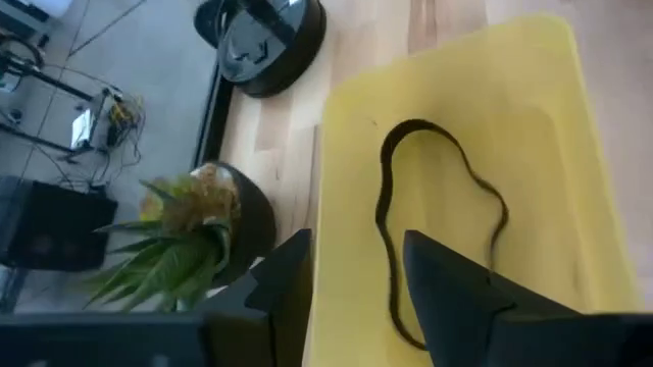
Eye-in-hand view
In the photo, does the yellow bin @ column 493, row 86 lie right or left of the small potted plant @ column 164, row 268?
Right.
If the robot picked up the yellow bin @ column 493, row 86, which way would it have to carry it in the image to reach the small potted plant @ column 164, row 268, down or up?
Down.
